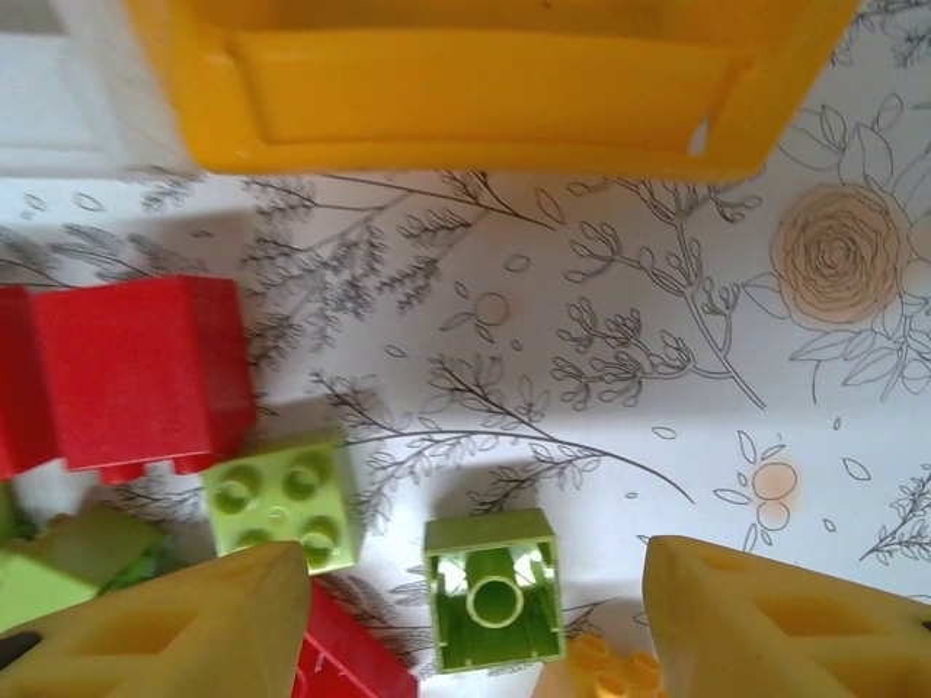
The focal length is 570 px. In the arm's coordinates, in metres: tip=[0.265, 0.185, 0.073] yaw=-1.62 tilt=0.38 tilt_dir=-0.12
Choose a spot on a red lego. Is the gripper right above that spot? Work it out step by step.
Red lego: pixel (147, 370)
Spot straight below the gripper: (467, 467)
Offset right in the image ≈ -0.068 m
Offset up in the image ≈ 0.031 m
Image right, in the arm's axes = (cos(yaw), sin(yaw)) = (cos(-1.62), sin(-1.62)) = (-0.049, -0.999)
Image up, in the arm's axes = (-sin(yaw), cos(yaw)) = (0.999, -0.049)
Move = offset right * image right + offset up * image up = -0.068 * (-0.049, -0.999) + 0.031 * (0.999, -0.049) = (0.034, 0.066) m
Target = tip + move = (0.265, 0.185) + (0.034, 0.066) = (0.299, 0.251) m
Length of the move = sqrt(0.034^2 + 0.066^2) = 0.074 m
Lined up (within 0.02 m)? 0.074 >= 0.02, so no
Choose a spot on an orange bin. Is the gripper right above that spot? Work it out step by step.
Orange bin: pixel (642, 87)
Spot straight below the gripper: (467, 467)
Offset right in the image ≈ 0.035 m
Offset up in the image ≈ 0.086 m
Image right, in the arm's axes = (cos(yaw), sin(yaw)) = (cos(-1.62), sin(-1.62)) = (-0.049, -0.999)
Image up, in the arm's axes = (-sin(yaw), cos(yaw)) = (0.999, -0.049)
Move = offset right * image right + offset up * image up = 0.035 * (-0.049, -0.999) + 0.086 * (0.999, -0.049) = (0.084, -0.039) m
Target = tip + move = (0.265, 0.185) + (0.084, -0.039) = (0.349, 0.146) m
Length of the move = sqrt(0.084^2 + (-0.039)^2) = 0.093 m
Lined up (within 0.02 m)? 0.093 >= 0.02, so no
